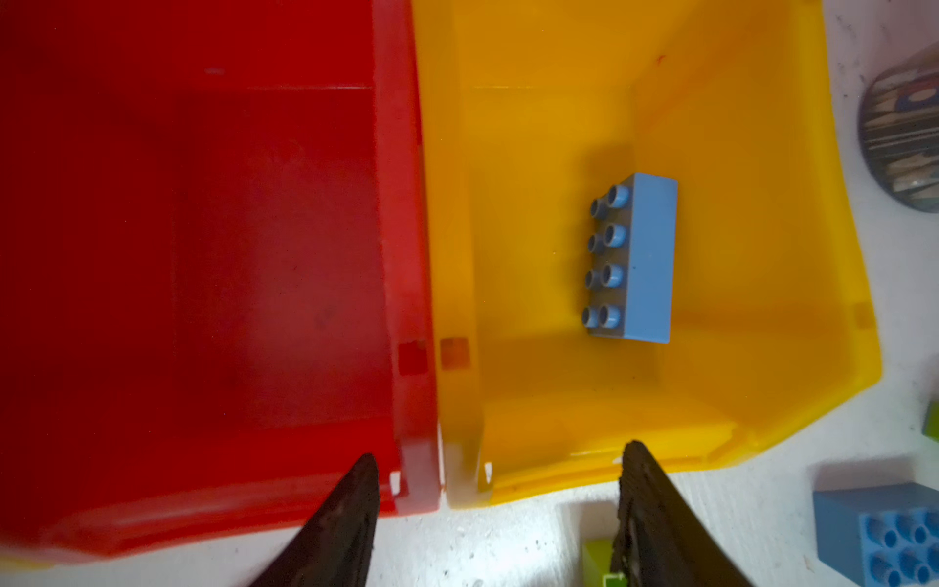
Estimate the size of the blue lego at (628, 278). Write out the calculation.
True size ≈ 6.3 cm
Endpoints: (625, 338), (634, 174)
Apparent size = √((634 - 625)² + (338 - 174)²) = 164 px
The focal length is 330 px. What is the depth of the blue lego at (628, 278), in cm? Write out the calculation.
Distance = focal length × true size / apparent size = 330 × 6.3 / 164 = 12.7 cm
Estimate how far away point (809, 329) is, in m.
0.101
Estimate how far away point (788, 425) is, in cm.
10.8
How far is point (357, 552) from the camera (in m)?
0.085
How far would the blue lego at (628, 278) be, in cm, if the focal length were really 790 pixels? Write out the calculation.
Distance = focal length × true size / apparent size = 790 × 6.3 / 164 = 30.3 cm
